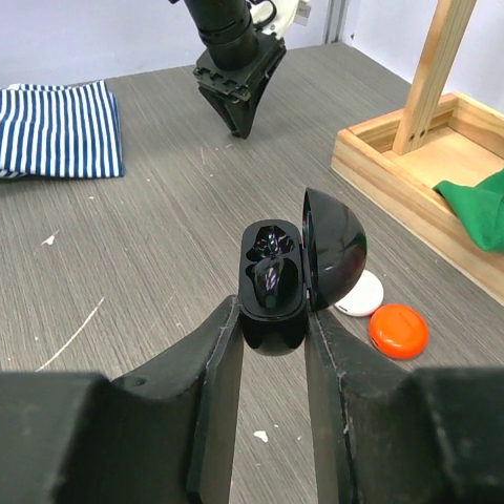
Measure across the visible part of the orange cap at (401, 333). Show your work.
Physical span ≈ 4.9 cm
Endpoints: (371, 318), (425, 345)
Apparent span = √((425 − 371)² + (345 − 318)²) = 60 px
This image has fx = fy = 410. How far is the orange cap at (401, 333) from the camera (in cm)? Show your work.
Depth = focal length × physical span ÷ apparent span = 410 × 4.9 ÷ 60 = 33.5 cm
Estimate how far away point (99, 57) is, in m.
0.648
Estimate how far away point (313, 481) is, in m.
0.277
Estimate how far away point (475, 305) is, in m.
0.391
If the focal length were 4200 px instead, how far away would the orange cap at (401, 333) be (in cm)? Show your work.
Depth = focal length × physical span ÷ apparent span = 4200 × 4.9 ÷ 60 = 343.0 cm
